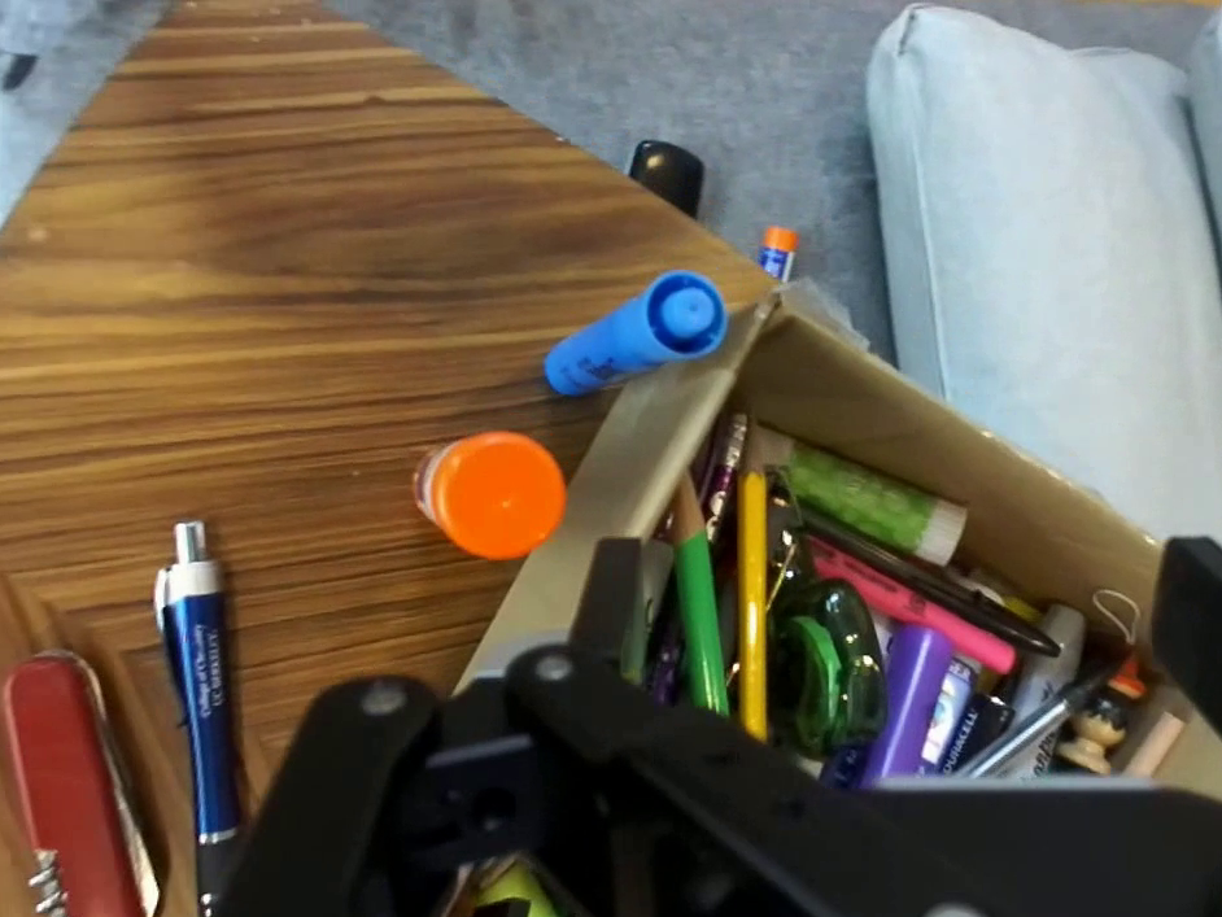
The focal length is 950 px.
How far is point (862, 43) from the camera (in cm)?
83.2
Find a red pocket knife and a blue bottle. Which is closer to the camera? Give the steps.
Red pocket knife: pixel (74, 791), depth ≈ 25.1 cm
Blue bottle: pixel (633, 339), depth ≈ 20.9 cm
Compare the depths: 20.9 < 25.1
Closer: blue bottle
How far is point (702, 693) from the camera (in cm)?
25.8
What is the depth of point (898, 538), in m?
0.283
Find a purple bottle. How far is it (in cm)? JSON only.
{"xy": [911, 694], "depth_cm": 27.1}
